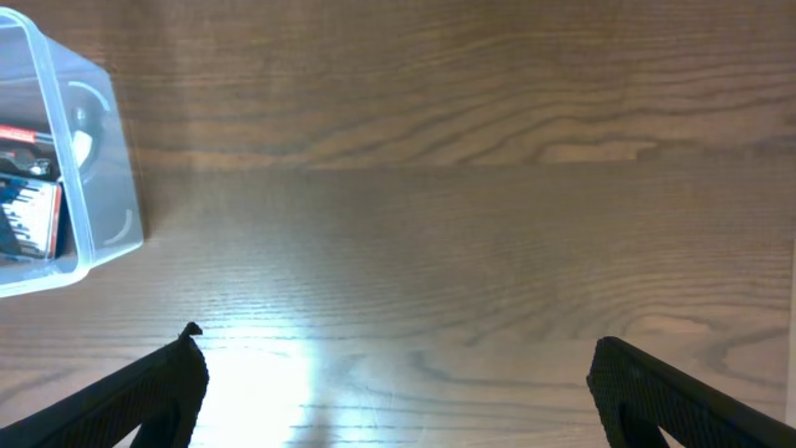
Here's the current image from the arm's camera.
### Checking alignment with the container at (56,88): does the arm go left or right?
left

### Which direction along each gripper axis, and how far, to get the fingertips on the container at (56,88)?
Left: 22.7 cm, up: 4.1 cm and forward: 20.6 cm

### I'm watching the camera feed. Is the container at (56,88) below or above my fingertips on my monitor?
Above

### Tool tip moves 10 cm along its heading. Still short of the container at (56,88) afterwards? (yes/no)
Yes

